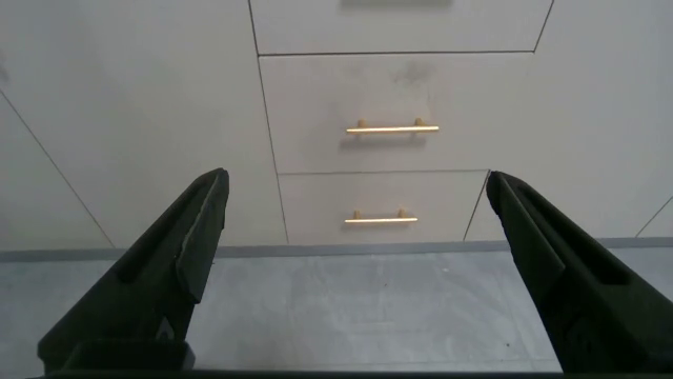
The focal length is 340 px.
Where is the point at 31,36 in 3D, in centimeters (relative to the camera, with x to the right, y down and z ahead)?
(-43.3, -21.5, 48.8)

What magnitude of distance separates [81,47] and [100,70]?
36 millimetres

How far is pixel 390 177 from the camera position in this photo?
69.8 cm

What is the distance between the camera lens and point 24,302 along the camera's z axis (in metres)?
0.79

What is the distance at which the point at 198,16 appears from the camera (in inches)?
18.76

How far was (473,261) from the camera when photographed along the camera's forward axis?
85.2cm

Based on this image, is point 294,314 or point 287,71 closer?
point 287,71

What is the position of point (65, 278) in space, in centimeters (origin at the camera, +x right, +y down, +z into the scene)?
(-65.2, 22.2, 82.6)

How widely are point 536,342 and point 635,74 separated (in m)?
0.53

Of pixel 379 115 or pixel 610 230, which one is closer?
pixel 379 115

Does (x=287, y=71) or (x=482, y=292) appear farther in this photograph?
(x=482, y=292)

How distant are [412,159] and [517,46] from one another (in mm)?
252

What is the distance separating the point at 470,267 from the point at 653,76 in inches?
19.98

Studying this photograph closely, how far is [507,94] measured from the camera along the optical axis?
1.882 ft

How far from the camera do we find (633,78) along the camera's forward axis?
0.56 meters

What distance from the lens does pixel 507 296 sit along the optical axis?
77.1 centimetres

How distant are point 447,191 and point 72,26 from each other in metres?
0.70

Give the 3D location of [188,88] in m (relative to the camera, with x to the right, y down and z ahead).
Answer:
(-0.235, -0.158, 0.551)

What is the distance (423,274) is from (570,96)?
479 mm

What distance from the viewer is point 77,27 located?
48.1 cm

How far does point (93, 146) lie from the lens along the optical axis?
624 mm
